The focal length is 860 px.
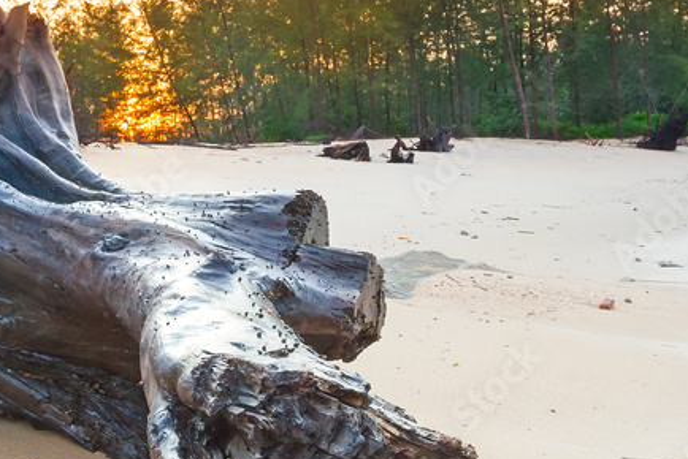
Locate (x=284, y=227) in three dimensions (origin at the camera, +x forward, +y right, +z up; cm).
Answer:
(222, -15, 1)

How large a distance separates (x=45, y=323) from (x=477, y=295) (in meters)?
2.41

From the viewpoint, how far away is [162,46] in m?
21.2

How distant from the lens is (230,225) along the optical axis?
2195 millimetres

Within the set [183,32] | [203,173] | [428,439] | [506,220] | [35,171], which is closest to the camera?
[428,439]

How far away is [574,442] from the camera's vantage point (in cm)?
226

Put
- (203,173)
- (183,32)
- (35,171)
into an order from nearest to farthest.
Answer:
(35,171), (203,173), (183,32)

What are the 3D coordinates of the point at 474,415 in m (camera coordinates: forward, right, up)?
(2.41, 0.36, -0.50)

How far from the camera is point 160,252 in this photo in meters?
1.81

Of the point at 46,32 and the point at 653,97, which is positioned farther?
the point at 653,97

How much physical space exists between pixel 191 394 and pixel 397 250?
157 inches

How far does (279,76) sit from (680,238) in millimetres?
17449

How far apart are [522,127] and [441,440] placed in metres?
21.5

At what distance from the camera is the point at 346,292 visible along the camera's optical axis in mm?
1953

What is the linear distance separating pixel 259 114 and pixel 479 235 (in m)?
18.2

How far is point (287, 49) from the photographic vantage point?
70.9 feet

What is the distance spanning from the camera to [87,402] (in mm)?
1934

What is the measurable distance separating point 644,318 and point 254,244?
228cm

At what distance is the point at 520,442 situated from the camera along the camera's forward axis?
2236mm

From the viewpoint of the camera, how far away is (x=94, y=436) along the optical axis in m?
1.88

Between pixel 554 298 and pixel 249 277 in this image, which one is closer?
pixel 249 277

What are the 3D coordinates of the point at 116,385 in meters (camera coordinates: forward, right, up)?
(1.94, -0.51, -0.34)
